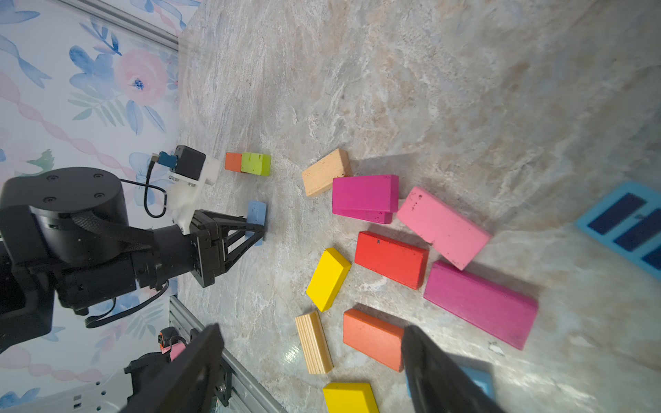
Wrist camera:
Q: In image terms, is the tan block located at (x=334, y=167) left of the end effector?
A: no
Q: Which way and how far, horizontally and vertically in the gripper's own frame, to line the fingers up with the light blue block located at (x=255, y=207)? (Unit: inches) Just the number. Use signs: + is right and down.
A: [-3.7, 2.8]
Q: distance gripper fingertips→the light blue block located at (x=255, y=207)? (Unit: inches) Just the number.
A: 11.0
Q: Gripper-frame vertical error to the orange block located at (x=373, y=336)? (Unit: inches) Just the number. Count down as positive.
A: 4.2
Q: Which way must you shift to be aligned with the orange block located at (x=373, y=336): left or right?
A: right
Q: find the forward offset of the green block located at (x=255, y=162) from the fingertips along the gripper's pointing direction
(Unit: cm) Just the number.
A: 27.6
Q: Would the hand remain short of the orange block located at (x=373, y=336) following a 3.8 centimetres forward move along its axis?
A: yes
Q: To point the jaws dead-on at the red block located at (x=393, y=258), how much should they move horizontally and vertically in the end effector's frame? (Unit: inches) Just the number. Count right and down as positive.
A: [2.6, 1.5]
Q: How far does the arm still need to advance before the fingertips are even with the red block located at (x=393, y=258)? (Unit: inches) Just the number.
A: 3.9
